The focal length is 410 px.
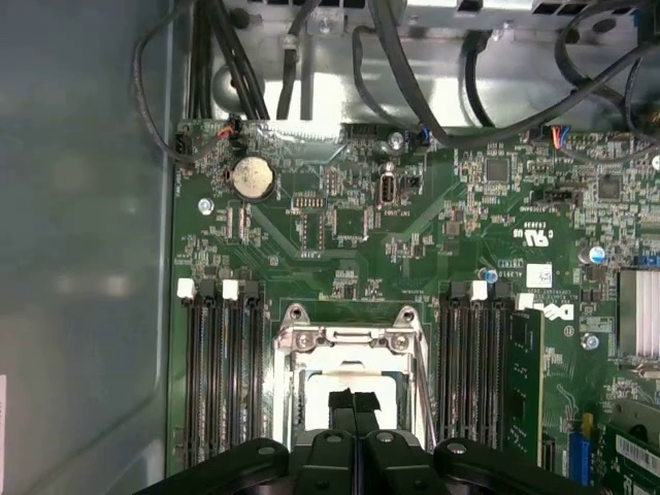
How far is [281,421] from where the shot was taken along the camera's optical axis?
7.96 inches

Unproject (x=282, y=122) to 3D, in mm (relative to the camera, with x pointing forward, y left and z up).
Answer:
(207, 24, 66)

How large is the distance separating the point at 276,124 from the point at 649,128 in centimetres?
18.8

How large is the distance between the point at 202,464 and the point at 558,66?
0.754 ft

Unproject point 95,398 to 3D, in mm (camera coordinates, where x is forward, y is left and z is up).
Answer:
(144, 84, -52)

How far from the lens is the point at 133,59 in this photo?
0.541ft

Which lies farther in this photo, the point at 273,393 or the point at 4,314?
the point at 273,393

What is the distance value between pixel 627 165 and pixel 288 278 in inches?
7.26

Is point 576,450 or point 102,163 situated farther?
point 576,450

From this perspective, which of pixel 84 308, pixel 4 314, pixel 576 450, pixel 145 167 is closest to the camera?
pixel 4 314

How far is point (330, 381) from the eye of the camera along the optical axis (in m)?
0.197

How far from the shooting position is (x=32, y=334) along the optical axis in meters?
0.111

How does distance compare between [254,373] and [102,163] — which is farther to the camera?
[254,373]

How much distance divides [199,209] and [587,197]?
0.651 feet

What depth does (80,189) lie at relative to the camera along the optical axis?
0.132m

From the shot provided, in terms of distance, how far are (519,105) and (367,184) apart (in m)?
0.098

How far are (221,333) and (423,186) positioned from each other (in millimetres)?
125

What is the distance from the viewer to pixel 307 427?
0.645 ft

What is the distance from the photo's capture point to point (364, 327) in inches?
7.92

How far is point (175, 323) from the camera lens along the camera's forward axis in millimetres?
202

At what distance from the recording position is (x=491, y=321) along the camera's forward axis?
0.201 metres

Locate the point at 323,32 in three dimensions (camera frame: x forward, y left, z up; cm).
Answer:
(22.0, 0.4, 12.0)

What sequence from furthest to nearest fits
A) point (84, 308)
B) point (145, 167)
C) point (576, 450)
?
point (576, 450), point (145, 167), point (84, 308)
